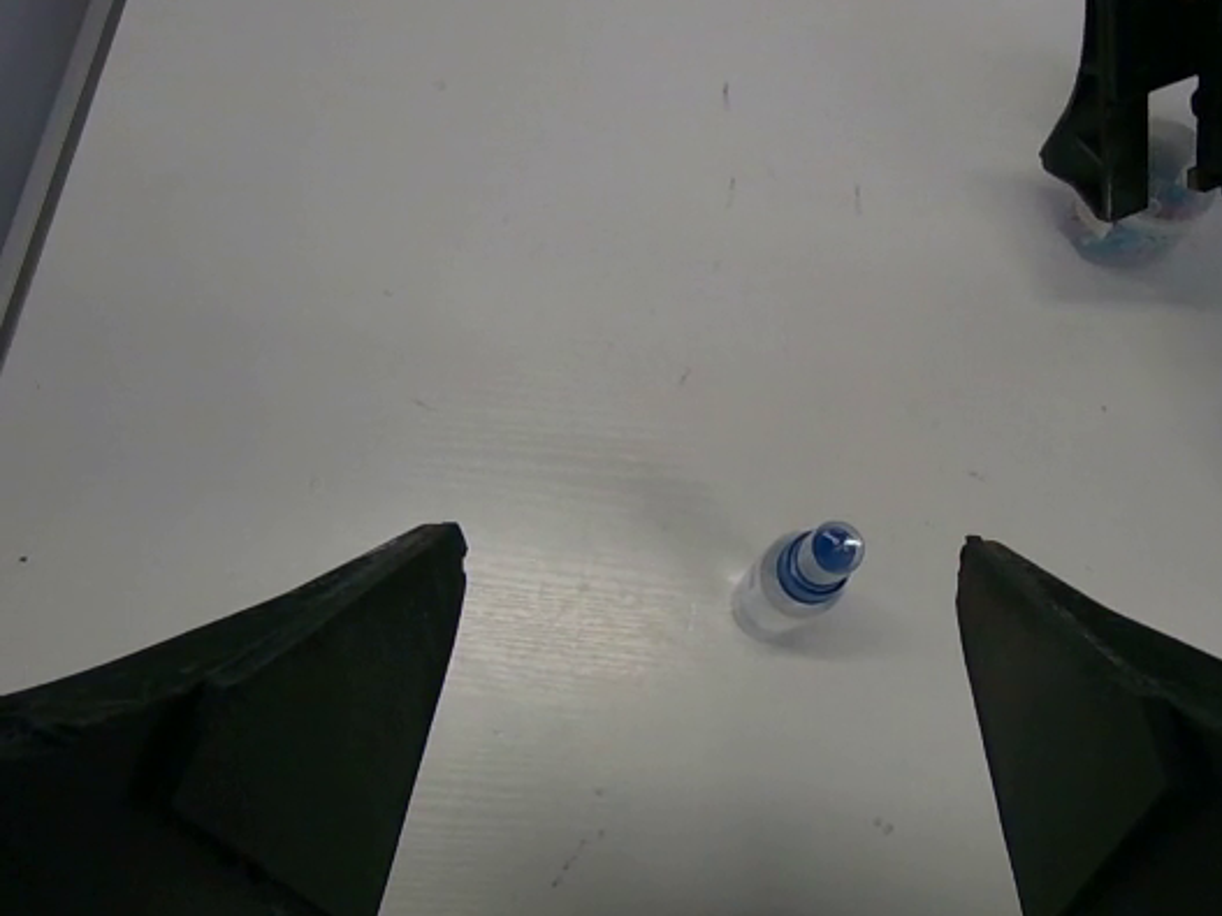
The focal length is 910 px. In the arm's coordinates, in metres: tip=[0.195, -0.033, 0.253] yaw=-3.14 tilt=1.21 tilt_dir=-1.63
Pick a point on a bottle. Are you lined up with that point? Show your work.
Bottle: pixel (801, 576)
Where the gripper would land, going straight down: (642, 674)
Gap right in the image ~ 0.044 m
Gap up in the image ~ 0.023 m
Image right, in the arm's axes = (cos(yaw), sin(yaw)) = (cos(-3.14), sin(-3.14)) = (-1.000, -0.002)
Image up, in the arm's axes = (-sin(yaw), cos(yaw)) = (0.002, -1.000)
Move = gap right * image right + gap up * image up = 0.044 * (-1.000, -0.002) + 0.023 * (0.002, -1.000) = (-0.044, -0.023) m
New position = tip + move = (0.195, -0.033) + (-0.044, -0.023) = (0.151, -0.056) m
Length of the move = sqrt((-0.044)**2 + (-0.023)**2) = 0.050 m
Lined up (within 0.02 m)? 0.050 >= 0.02, so no
